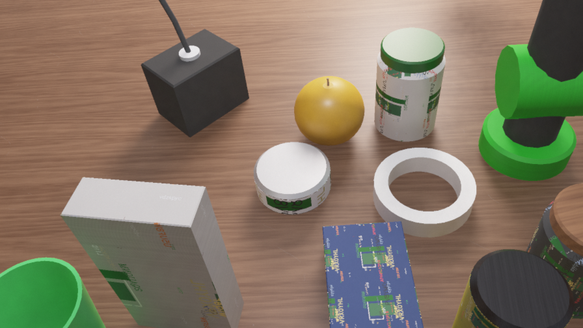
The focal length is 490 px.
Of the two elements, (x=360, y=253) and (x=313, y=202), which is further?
(x=313, y=202)

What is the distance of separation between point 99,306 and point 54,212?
0.492 ft

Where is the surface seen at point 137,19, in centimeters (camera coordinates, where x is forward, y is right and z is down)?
(85.9, -26.7, -25.1)

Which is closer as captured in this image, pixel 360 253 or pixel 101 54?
pixel 360 253

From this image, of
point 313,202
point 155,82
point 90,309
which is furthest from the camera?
point 155,82

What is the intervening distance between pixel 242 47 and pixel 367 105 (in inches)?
9.33

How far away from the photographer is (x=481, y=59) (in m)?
0.70

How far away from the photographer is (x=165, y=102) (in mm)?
631

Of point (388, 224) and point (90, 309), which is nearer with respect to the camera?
point (90, 309)

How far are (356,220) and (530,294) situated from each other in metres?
0.22

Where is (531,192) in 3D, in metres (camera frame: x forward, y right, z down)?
(0.535, 0.260, 0.031)

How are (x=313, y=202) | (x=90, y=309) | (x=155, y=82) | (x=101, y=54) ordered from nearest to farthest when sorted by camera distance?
(x=90, y=309) → (x=313, y=202) → (x=155, y=82) → (x=101, y=54)

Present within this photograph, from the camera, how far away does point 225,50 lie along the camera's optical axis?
620 millimetres

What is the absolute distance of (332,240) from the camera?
0.47 meters

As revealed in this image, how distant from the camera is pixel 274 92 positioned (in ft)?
2.26

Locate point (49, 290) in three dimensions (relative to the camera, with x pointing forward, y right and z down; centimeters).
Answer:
(41.7, -20.4, 10.7)

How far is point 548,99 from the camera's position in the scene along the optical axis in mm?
474

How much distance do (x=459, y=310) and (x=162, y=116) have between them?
460mm

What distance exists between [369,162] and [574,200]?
233mm

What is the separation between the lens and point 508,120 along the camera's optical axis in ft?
1.76

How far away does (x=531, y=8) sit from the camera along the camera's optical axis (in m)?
0.78

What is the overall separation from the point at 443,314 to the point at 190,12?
653 mm

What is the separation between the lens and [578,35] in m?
0.43
